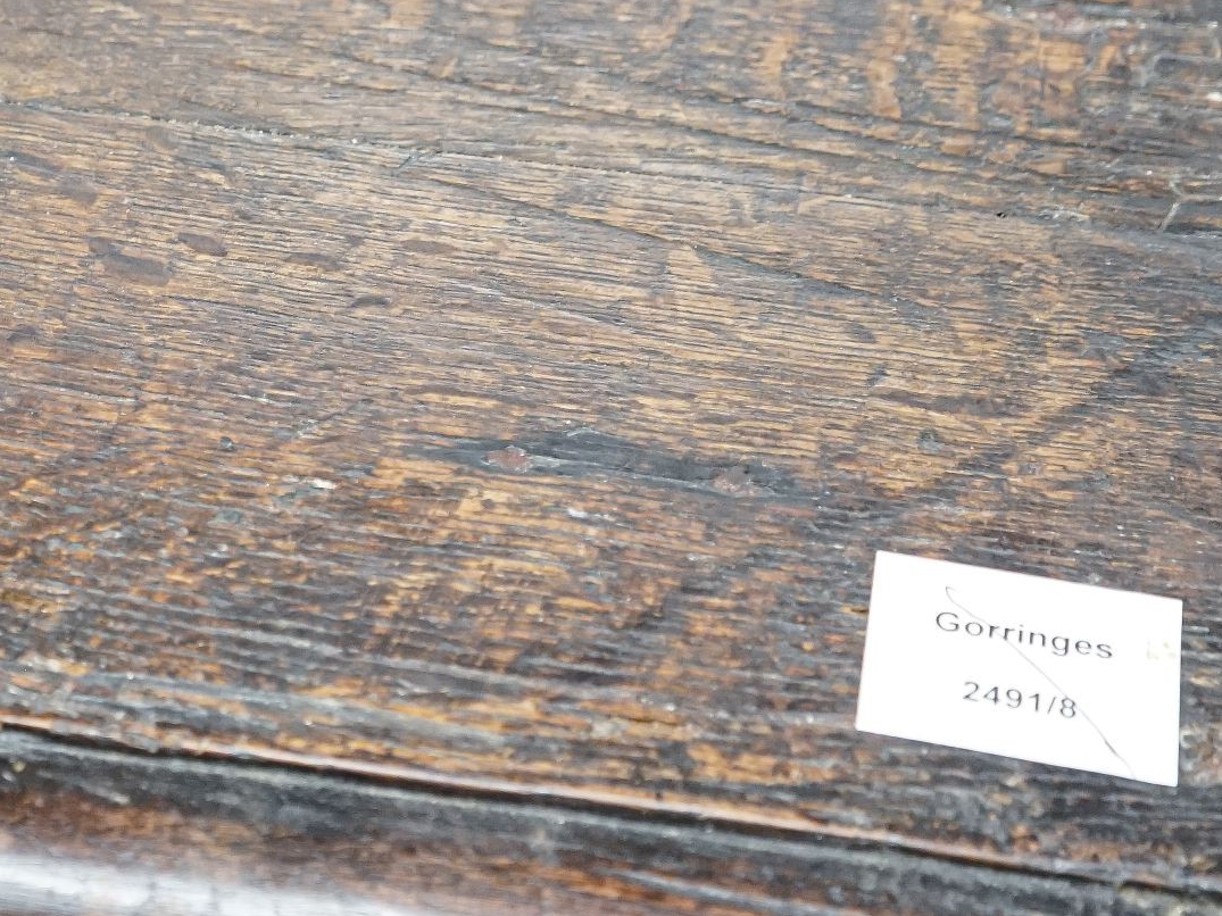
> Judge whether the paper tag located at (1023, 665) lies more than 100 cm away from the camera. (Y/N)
N
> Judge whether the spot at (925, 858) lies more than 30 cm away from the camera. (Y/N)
Y
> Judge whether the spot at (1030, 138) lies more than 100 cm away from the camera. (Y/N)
N
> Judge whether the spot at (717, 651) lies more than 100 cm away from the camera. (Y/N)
N
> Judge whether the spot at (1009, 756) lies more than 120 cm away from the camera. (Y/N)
N
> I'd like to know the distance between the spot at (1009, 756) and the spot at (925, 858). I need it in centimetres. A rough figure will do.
Best guess: 2 cm.
